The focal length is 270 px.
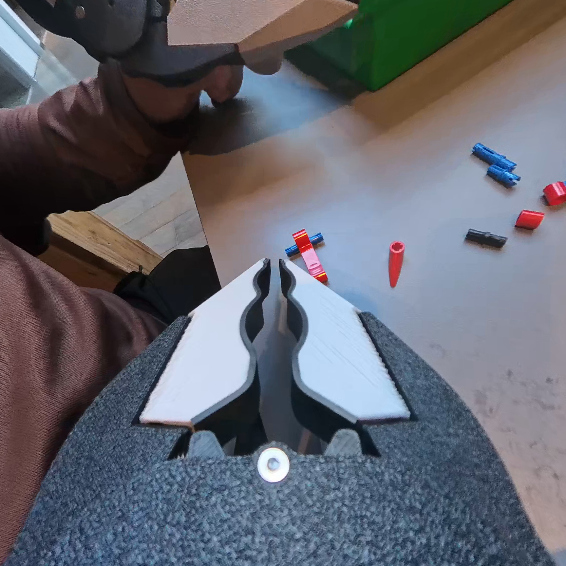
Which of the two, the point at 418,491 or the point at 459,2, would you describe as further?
the point at 459,2

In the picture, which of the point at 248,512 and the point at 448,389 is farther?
the point at 448,389

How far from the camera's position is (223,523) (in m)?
0.04

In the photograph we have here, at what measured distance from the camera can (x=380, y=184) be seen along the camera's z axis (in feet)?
0.56

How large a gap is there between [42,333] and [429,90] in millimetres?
300

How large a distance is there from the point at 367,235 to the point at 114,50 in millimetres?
177

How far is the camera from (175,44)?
6.00 inches

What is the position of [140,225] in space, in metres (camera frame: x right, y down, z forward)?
(-0.699, -0.275, 1.342)

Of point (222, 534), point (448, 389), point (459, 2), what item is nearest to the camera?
point (222, 534)

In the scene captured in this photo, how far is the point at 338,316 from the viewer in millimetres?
96

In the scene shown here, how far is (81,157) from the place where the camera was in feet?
0.81

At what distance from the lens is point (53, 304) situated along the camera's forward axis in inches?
7.52

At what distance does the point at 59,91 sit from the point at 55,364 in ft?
0.76

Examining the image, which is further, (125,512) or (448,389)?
(448,389)

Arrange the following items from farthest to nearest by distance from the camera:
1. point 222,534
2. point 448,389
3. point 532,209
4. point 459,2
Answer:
point 459,2 > point 532,209 > point 448,389 > point 222,534

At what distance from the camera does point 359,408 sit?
0.07m

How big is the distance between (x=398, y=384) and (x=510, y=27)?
0.835 ft

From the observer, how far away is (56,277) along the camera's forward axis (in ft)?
0.71

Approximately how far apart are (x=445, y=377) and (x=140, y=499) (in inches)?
4.75

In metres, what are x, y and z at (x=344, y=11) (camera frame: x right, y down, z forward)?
(0.031, -0.137, 0.144)

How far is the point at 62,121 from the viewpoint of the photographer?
0.23m

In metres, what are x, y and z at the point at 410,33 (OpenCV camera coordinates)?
(0.078, -0.151, 0.173)

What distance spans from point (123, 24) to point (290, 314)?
0.600 ft
